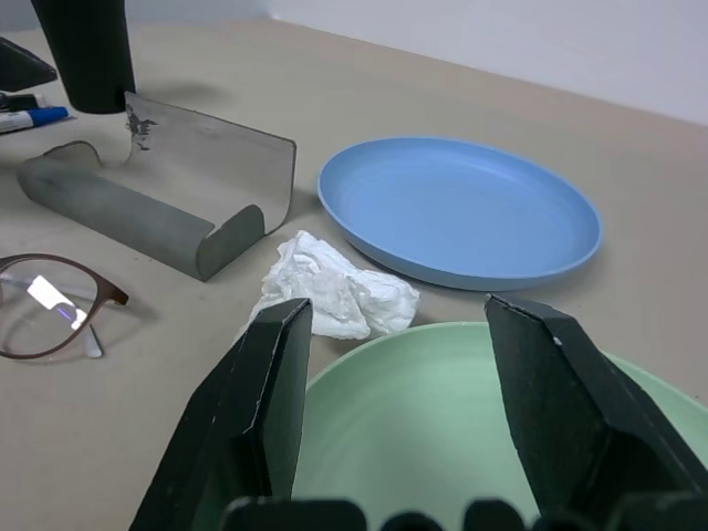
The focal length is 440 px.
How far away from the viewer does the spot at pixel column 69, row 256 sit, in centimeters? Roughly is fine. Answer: 24cm
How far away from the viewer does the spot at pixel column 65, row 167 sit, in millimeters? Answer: 270mm
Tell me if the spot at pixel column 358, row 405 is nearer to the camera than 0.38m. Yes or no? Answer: Yes
